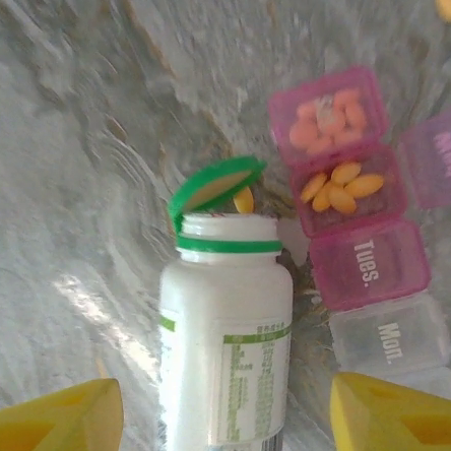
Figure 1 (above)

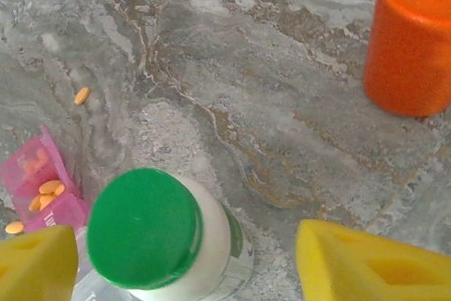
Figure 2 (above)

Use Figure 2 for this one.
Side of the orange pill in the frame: left.
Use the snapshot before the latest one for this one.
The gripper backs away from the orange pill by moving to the left.
